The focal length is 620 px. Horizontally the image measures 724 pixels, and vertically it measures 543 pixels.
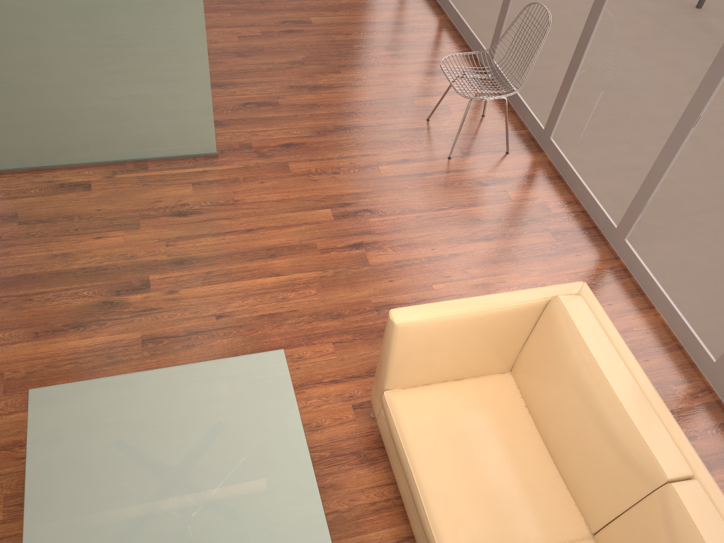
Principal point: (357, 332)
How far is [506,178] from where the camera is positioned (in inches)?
166

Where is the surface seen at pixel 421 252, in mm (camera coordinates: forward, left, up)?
(3703, -378, 475)

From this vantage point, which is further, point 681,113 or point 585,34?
point 585,34

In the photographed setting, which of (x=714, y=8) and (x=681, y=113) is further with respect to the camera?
(x=681, y=113)

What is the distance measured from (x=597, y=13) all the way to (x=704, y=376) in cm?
220

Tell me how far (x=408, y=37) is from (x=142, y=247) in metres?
3.14

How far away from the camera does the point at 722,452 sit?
3065 millimetres

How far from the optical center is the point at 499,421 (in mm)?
2550

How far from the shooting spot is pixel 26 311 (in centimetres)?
315

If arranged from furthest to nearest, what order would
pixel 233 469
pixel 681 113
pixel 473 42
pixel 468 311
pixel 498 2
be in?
pixel 473 42 → pixel 498 2 → pixel 681 113 → pixel 468 311 → pixel 233 469

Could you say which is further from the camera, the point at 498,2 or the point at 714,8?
the point at 498,2

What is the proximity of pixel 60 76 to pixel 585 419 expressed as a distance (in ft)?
10.4

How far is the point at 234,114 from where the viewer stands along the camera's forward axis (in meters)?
4.35

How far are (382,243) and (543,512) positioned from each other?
1910 mm

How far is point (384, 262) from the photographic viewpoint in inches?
142

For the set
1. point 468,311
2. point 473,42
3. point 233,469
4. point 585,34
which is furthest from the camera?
point 473,42

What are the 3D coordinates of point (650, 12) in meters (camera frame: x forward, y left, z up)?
(3.32, -1.56, 1.70)

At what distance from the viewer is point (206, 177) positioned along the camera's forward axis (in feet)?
12.8

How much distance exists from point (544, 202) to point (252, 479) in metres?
2.88

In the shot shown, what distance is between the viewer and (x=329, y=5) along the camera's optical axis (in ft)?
18.0

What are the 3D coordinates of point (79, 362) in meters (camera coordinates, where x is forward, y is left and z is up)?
(3.00, 1.33, -0.15)

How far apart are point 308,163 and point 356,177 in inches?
13.1

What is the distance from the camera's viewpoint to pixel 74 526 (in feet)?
6.48
